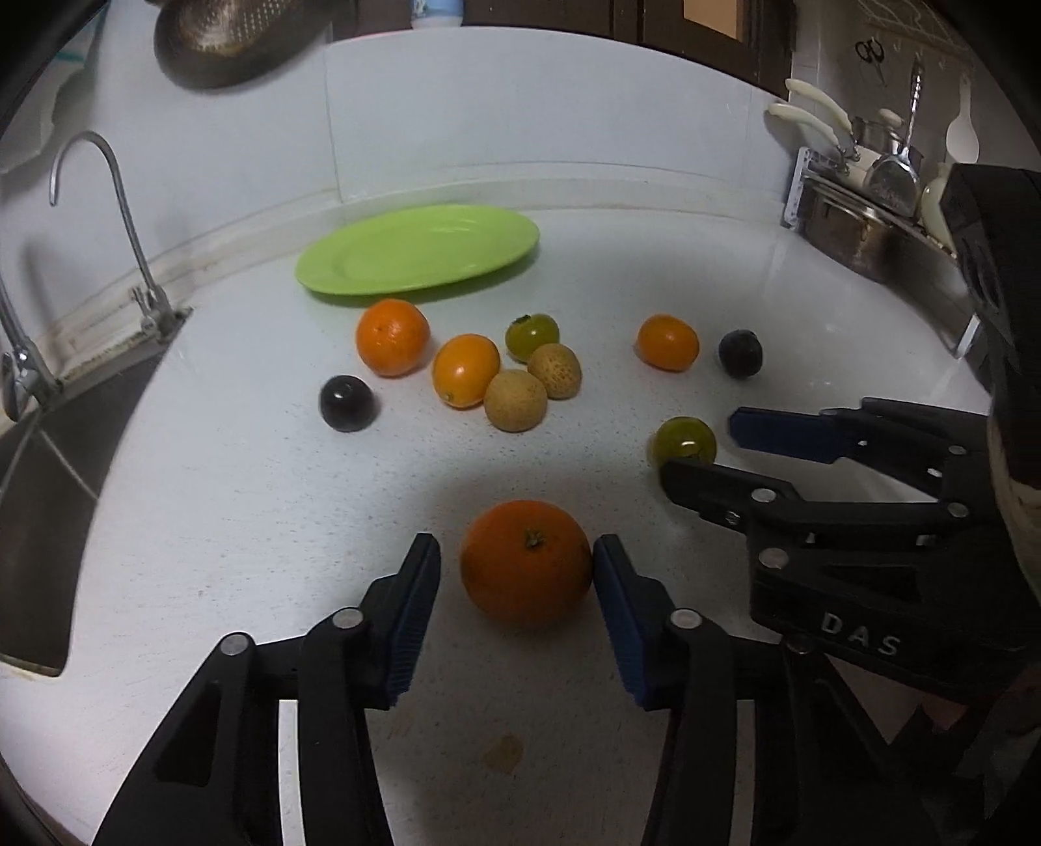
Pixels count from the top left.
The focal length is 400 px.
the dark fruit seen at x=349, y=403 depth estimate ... 17.2 centimetres
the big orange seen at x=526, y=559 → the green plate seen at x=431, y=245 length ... 32.9 centimetres
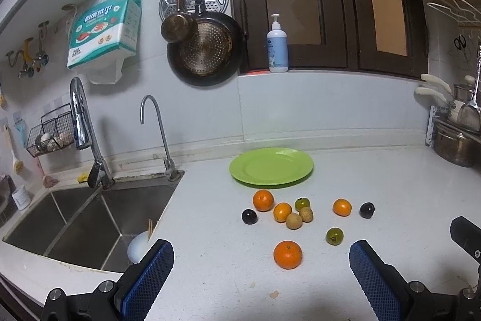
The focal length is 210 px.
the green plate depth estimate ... 58.5 centimetres
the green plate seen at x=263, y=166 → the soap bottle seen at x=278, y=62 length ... 31.3 centimetres
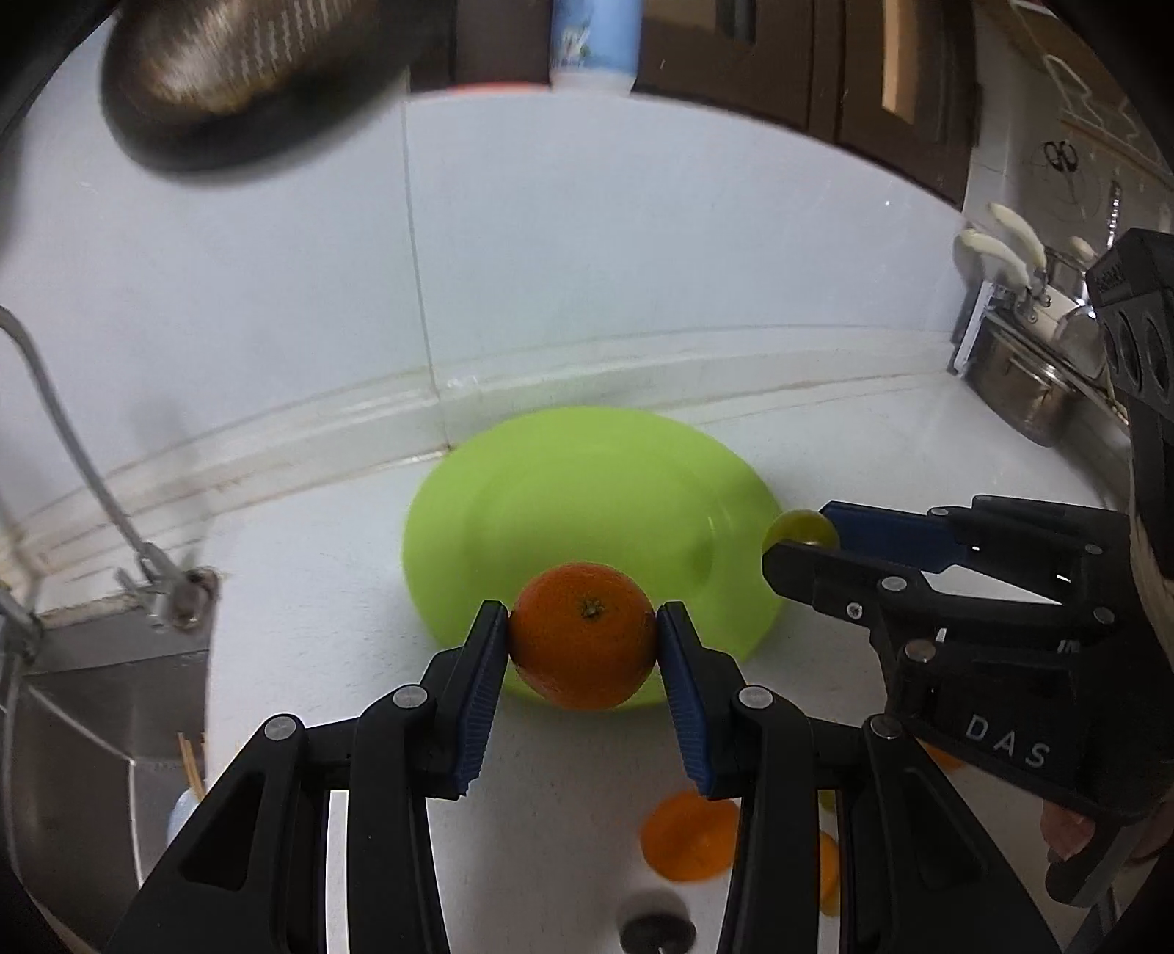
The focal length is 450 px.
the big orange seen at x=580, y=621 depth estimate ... 10.0 centimetres
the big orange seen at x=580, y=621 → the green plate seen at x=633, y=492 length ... 19.3 centimetres
